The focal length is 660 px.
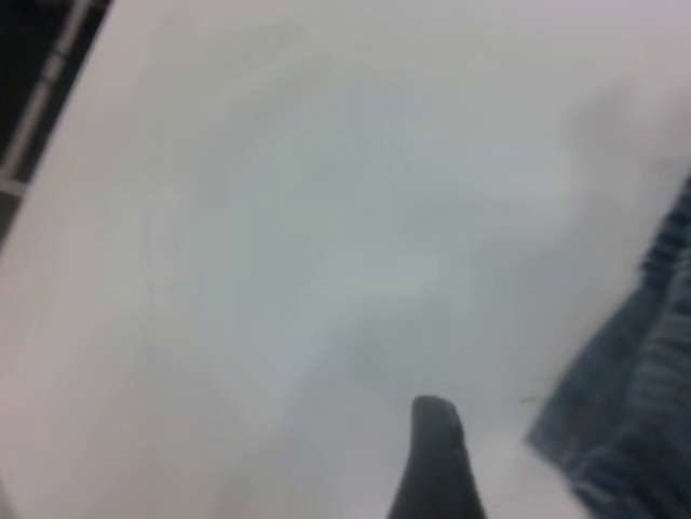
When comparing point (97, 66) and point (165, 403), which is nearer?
point (165, 403)

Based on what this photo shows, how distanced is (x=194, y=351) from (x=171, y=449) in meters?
0.061

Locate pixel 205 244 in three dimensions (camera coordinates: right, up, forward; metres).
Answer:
(-0.089, 0.014, 0.433)

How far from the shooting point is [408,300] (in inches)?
12.73

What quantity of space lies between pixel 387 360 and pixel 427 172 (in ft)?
0.318

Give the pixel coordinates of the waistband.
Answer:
(648, 410)

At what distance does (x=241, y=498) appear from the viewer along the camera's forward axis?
363 millimetres

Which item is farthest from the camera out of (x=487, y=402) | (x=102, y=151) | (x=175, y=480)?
(x=102, y=151)

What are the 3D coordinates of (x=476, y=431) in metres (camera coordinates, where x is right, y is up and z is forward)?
(0.059, -0.072, 0.286)

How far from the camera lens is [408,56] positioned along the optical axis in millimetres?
360

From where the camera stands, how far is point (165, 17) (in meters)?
0.534

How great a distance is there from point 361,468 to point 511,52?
0.214 metres

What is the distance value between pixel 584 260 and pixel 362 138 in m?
0.147

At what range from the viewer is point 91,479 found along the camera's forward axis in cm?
45.1

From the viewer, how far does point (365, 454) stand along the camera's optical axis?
0.319 metres

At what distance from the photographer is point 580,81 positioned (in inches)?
11.51

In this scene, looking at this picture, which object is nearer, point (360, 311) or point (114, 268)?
point (360, 311)

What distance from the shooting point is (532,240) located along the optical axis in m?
0.289
